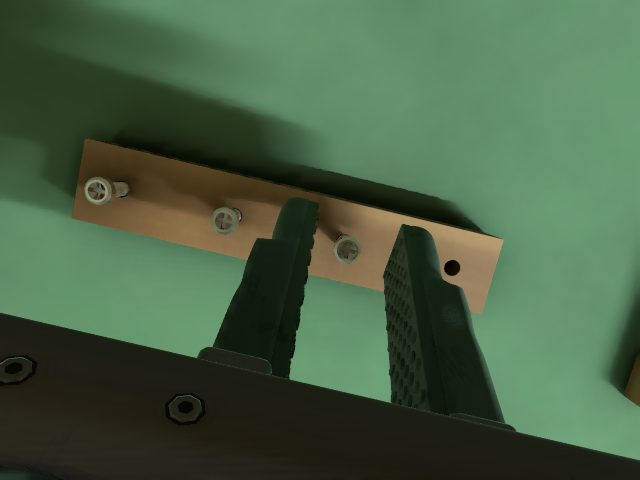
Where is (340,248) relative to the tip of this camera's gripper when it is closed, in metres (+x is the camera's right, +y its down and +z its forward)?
(-0.003, 0.003, 0.009)

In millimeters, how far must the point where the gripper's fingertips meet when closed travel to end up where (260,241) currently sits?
42

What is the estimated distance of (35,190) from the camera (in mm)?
194

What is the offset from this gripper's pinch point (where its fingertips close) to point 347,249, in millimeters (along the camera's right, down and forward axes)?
(-1, 3, 9)

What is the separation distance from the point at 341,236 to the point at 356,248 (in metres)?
0.019

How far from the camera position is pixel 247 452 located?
5.5 centimetres

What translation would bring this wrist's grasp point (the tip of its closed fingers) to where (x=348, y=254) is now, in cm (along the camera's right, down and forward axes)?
(-0.1, 0.5, 0.8)

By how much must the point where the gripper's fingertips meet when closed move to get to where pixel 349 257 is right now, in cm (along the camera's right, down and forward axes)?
(-0.1, 0.6, 0.7)

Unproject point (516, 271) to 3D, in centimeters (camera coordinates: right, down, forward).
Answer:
(8.3, 1.3, 20.1)

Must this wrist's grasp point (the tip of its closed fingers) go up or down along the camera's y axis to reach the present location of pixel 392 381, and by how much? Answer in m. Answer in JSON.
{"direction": "down", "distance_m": 0.034}

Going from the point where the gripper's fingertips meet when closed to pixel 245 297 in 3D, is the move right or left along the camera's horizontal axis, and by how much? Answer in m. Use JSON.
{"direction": "left", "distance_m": 0.026}

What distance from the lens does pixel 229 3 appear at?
18.5 cm

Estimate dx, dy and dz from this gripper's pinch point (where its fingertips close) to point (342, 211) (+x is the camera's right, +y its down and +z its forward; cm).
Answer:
(-0.2, -1.0, 2.4)

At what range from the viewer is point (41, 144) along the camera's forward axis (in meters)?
0.192

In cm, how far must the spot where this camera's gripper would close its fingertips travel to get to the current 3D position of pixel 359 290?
5.4

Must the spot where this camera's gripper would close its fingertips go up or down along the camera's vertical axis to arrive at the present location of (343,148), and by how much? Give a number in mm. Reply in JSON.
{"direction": "up", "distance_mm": 37}

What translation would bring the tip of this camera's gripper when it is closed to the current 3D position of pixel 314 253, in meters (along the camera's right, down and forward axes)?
(-0.012, 0.005, 0.026)

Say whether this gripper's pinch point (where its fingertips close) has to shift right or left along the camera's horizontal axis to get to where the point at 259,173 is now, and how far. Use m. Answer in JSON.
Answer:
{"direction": "left", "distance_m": 0.035}
